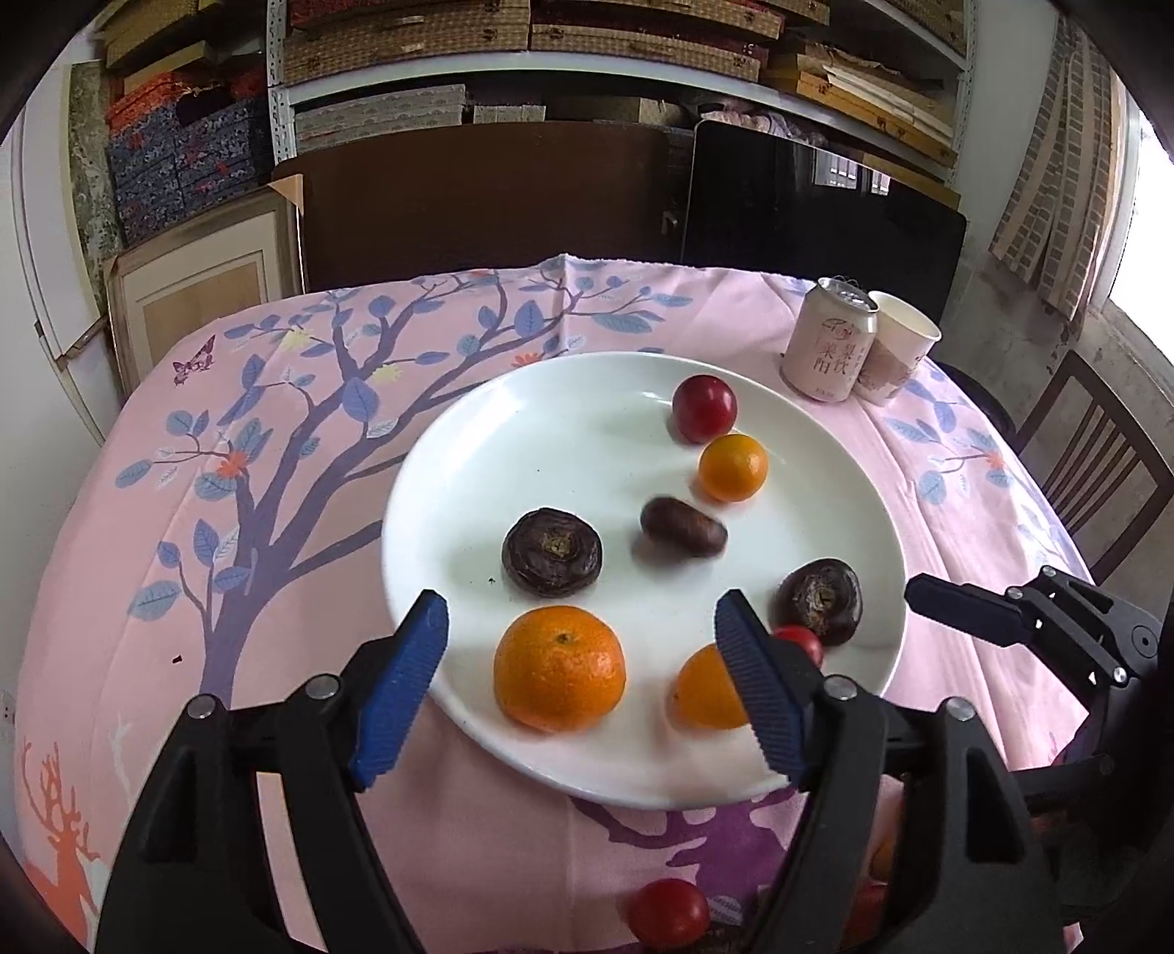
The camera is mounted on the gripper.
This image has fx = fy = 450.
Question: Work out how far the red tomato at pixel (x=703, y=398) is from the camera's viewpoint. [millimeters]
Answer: 249 millimeters

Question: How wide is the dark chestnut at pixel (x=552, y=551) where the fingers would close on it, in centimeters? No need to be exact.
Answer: 4 centimeters

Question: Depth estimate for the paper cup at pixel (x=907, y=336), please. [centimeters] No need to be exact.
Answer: 27 centimeters

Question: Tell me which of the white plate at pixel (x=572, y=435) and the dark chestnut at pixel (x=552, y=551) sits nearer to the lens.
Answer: The dark chestnut

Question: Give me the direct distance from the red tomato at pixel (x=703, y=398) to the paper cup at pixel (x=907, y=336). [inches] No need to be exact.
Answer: 8 inches

